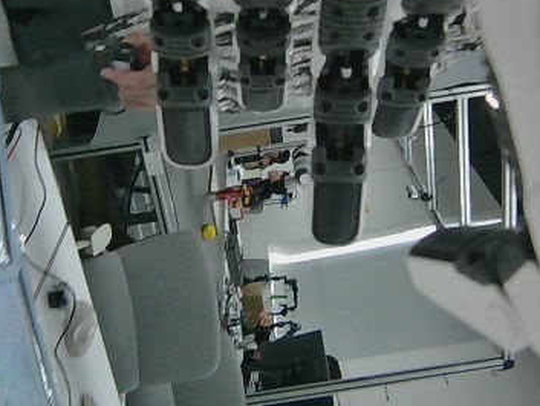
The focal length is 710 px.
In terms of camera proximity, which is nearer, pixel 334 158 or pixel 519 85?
pixel 519 85

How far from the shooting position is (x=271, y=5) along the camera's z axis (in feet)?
0.584

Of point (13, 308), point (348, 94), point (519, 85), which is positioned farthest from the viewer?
point (13, 308)

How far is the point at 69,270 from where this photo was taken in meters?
1.250

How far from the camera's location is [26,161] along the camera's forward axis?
1.121 meters

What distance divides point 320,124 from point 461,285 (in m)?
0.059

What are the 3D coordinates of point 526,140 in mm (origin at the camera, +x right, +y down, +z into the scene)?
(40, -10, 109)

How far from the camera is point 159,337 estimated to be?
6.948 ft

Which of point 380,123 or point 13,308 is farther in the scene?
point 13,308

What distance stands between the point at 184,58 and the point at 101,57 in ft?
2.525

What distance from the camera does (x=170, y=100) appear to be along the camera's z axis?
200mm

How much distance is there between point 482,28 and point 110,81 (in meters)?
0.875

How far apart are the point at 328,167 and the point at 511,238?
0.058 m

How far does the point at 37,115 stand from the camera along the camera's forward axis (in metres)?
0.955

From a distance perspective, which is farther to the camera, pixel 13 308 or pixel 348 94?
pixel 13 308

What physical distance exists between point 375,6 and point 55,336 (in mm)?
1053

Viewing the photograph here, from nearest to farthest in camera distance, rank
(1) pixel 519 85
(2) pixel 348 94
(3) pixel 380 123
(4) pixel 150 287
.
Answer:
(1) pixel 519 85 → (2) pixel 348 94 → (3) pixel 380 123 → (4) pixel 150 287

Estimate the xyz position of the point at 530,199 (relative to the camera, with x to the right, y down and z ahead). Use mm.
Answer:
(44, -1, 119)

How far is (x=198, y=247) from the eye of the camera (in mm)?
2121

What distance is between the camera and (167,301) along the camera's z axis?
6.929 ft

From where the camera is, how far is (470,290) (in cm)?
18.6

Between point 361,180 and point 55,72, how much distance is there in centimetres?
80.1

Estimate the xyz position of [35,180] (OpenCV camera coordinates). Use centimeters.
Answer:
(-38.1, -3.8, 115.1)
